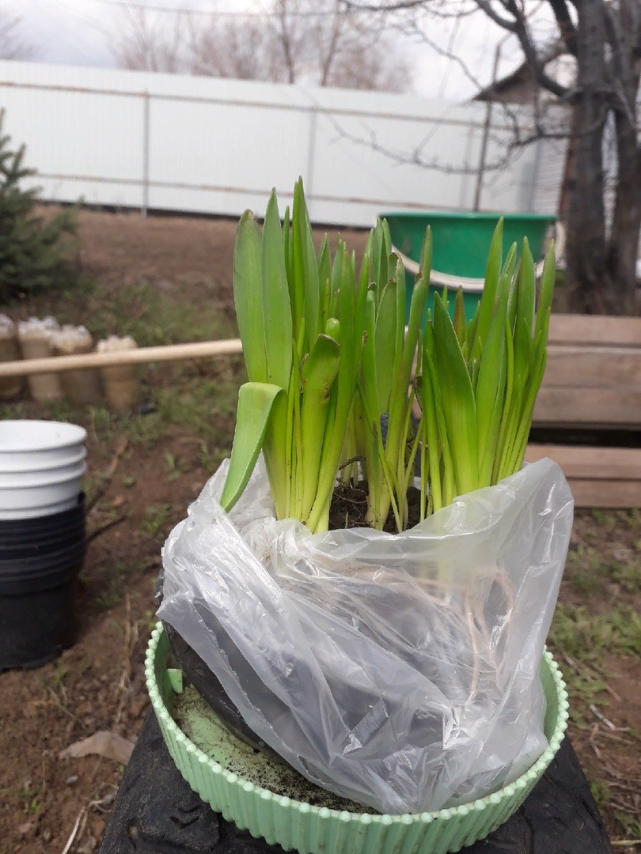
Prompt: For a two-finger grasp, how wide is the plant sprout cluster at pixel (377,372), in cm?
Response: 18.4 centimeters

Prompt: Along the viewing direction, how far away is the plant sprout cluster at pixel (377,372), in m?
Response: 0.534 meters

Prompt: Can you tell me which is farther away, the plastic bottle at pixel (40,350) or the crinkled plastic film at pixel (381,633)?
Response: the plastic bottle

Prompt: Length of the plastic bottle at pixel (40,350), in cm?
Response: 19.5 centimeters

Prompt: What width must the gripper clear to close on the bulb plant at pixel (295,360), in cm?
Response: 6.8 centimeters

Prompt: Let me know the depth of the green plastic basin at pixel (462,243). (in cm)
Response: 129.5 centimeters

